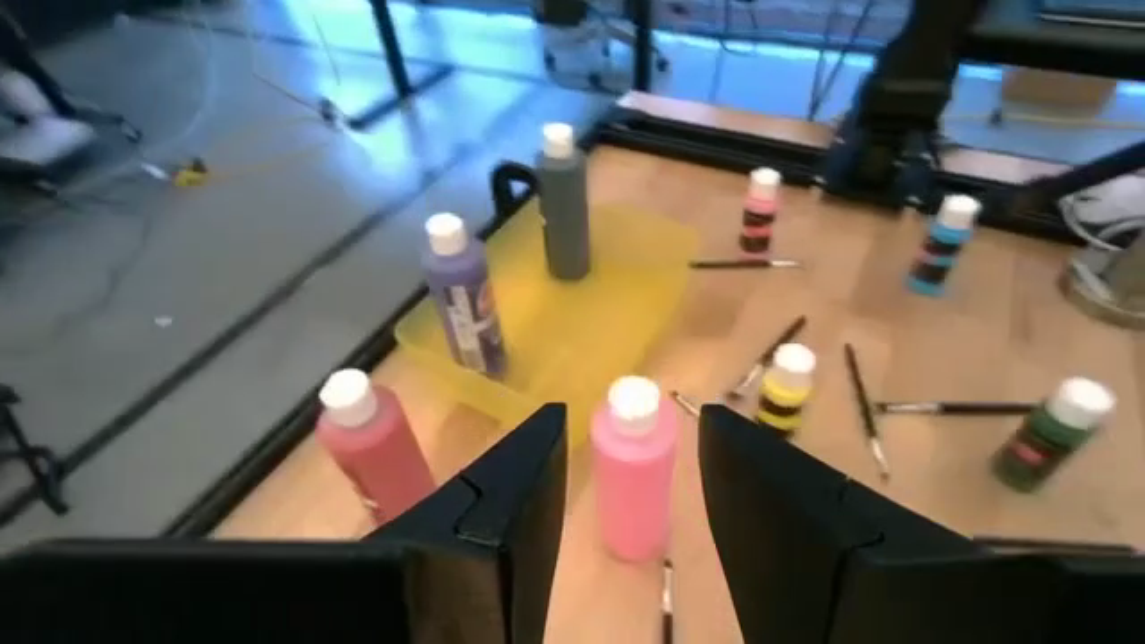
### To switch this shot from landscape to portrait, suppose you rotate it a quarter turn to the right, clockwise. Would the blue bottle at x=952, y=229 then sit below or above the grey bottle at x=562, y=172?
below

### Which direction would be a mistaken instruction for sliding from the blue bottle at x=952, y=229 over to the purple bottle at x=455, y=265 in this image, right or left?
right

